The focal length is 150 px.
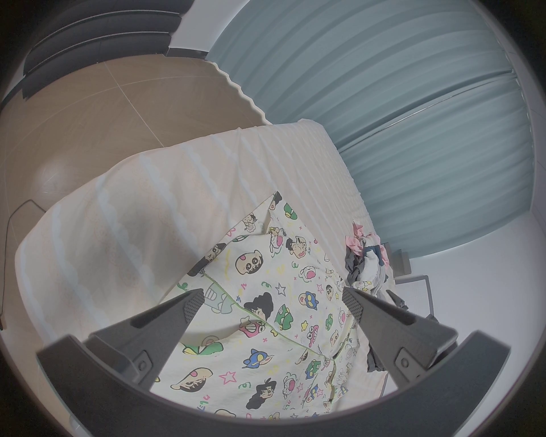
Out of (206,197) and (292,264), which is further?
(292,264)

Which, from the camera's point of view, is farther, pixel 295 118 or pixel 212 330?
pixel 295 118

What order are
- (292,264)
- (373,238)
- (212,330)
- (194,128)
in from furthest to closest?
(194,128), (373,238), (292,264), (212,330)

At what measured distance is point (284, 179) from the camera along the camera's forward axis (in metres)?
0.39

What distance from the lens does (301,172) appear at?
0.47 metres

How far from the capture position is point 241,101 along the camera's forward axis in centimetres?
116.9

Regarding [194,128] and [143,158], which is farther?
[194,128]

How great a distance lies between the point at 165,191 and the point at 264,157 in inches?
10.03

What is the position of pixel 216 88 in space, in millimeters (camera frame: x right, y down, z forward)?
(-497, -1142, 985)

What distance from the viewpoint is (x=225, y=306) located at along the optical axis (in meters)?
0.17

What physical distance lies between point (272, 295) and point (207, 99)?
1.32 meters

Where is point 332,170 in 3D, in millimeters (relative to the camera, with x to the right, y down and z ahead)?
(324, -259, 744)

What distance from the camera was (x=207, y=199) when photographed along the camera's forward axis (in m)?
0.22

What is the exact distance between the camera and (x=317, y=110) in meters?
1.05

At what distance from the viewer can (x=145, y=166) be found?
165 mm

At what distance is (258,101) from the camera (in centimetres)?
121.2

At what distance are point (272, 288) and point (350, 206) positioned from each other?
0.71 metres

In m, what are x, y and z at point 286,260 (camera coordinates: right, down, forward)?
(0.028, 0.086, 0.296)

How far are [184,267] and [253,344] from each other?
0.15 metres

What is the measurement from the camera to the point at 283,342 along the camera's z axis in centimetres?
21.2

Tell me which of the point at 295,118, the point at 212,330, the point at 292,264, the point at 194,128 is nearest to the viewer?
the point at 212,330

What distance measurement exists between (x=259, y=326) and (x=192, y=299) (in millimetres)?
168

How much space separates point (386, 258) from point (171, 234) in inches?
34.56
